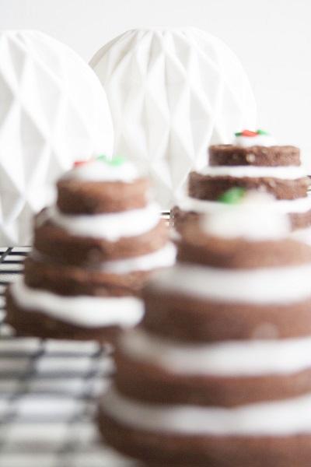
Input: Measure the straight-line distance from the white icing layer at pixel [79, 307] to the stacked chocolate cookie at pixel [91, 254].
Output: 2.0 centimeters
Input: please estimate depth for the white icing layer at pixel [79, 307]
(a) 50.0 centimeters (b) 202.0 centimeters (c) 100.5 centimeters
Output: a
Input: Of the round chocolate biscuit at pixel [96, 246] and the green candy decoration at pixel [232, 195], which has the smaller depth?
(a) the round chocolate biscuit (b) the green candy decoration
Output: b
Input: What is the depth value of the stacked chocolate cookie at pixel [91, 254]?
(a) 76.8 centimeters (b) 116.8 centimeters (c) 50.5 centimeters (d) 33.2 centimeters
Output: c
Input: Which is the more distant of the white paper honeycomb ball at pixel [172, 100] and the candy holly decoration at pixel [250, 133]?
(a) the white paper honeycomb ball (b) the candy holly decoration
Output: a
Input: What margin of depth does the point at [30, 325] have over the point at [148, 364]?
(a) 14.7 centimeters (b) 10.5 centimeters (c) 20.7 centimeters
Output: b
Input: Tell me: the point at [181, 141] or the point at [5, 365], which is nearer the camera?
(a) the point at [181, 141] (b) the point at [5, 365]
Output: b
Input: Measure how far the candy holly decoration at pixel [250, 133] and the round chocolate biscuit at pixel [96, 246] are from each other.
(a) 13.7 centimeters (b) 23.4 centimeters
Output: a
